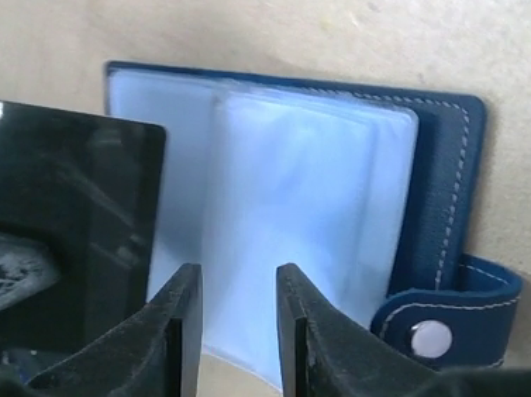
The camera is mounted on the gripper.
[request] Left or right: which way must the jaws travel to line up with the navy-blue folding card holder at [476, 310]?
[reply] right
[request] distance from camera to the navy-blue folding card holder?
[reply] approximately 11.9 centimeters
